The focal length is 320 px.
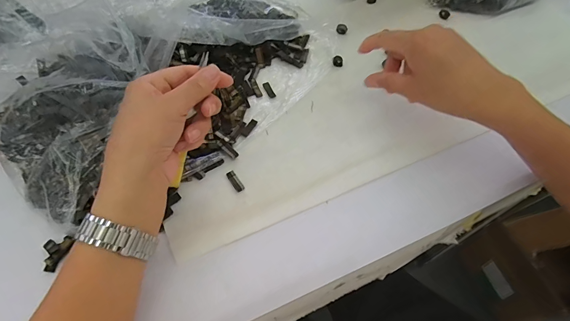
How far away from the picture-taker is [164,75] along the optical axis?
0.321 m

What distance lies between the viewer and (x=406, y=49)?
0.339 meters

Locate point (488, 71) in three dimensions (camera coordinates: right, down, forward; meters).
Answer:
(0.198, -0.087, 0.316)

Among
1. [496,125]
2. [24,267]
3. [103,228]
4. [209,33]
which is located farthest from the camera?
[209,33]

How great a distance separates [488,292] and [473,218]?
2.518 ft

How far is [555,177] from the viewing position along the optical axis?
0.336 meters

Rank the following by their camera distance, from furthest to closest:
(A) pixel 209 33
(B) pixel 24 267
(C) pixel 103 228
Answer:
1. (A) pixel 209 33
2. (B) pixel 24 267
3. (C) pixel 103 228

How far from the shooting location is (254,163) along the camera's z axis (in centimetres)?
38.7

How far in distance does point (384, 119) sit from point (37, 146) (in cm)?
40.8

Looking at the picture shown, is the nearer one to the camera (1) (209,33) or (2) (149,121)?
(2) (149,121)

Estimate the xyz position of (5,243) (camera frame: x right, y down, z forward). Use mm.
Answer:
(-302, 89, 351)

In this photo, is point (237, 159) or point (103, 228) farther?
point (237, 159)

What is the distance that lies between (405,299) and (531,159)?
1.081 feet

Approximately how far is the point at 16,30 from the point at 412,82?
0.510m

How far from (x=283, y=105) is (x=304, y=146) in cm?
7.5

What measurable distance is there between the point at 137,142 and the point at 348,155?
239mm

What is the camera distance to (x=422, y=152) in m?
0.411

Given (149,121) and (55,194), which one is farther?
(55,194)

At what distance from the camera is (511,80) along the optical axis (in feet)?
1.047

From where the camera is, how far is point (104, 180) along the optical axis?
0.264 metres

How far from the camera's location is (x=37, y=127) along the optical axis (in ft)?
1.222

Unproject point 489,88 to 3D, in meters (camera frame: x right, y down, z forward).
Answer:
(0.190, -0.067, 0.302)

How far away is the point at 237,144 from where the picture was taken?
402 millimetres
